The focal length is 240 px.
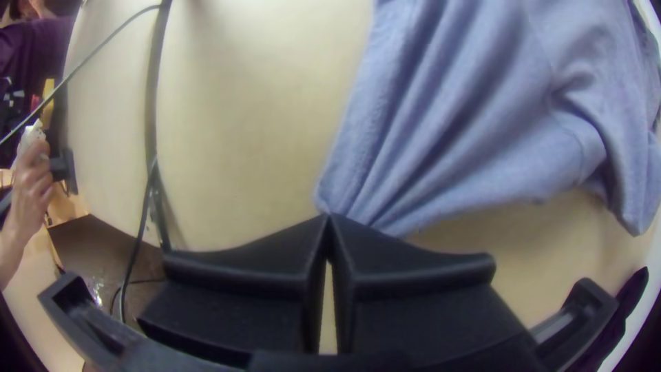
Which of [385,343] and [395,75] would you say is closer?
[385,343]

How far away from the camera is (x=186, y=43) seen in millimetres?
138

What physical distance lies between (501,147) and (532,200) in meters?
0.048

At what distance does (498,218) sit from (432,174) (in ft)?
0.197

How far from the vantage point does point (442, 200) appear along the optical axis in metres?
0.112

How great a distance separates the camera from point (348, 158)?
4.85 inches

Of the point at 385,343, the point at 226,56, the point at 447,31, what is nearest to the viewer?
the point at 385,343

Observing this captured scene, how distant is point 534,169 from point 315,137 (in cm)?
13.1

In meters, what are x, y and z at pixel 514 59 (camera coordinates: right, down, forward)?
(0.108, -0.058, 0.099)

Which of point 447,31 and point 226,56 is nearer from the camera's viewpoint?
point 447,31

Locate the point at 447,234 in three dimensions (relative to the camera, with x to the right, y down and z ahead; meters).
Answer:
(0.069, 0.045, 0.123)

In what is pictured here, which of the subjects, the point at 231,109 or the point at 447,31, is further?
the point at 231,109

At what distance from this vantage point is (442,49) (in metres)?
0.109

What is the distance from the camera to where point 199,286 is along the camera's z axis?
0.036 meters

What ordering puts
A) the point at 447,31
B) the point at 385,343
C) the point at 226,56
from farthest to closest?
the point at 226,56 > the point at 447,31 > the point at 385,343

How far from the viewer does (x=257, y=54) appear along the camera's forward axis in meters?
0.130

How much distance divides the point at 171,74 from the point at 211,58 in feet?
0.137

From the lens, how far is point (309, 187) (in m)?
0.133

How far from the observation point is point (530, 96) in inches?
3.84

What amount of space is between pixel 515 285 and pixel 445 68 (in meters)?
0.164

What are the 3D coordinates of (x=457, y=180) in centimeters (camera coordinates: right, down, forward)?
(6.6, 1.2, 11.0)

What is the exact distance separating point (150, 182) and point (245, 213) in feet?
0.305

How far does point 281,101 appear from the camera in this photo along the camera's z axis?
13.1 centimetres
